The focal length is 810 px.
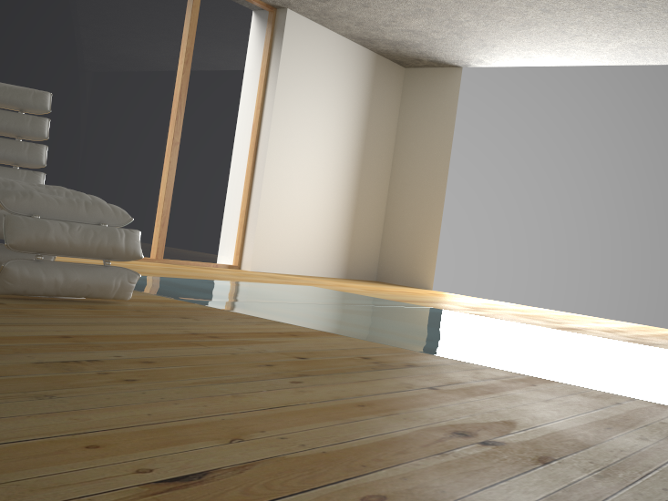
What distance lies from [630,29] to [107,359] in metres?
5.82

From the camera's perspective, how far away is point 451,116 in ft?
28.6

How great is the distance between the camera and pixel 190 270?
6216mm

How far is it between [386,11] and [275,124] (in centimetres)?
144

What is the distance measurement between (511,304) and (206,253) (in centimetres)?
299

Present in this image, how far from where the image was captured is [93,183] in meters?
6.16

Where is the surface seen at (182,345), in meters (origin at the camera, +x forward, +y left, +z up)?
(2.39, 0.44, -0.28)

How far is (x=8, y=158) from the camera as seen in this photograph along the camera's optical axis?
4300mm

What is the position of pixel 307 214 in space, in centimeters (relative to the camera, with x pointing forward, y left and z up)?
(801, 26, 36)

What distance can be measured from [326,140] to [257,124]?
90cm

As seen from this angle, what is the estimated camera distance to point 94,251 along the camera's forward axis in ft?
10.3

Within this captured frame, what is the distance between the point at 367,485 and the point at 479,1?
5.79 meters

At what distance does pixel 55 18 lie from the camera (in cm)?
574

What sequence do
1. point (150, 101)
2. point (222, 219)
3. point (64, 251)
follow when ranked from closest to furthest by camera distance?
1. point (64, 251)
2. point (150, 101)
3. point (222, 219)

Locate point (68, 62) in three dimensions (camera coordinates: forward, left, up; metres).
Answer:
(5.86, 1.90, 1.35)

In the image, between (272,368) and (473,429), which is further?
(272,368)

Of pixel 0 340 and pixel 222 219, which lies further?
pixel 222 219

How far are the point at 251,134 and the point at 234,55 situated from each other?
733 millimetres

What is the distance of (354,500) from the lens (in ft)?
3.77

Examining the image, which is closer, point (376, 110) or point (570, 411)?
point (570, 411)

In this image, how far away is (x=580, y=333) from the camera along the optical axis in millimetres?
5093

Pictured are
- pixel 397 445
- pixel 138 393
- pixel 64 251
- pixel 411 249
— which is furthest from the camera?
pixel 411 249

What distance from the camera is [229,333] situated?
2.80 m
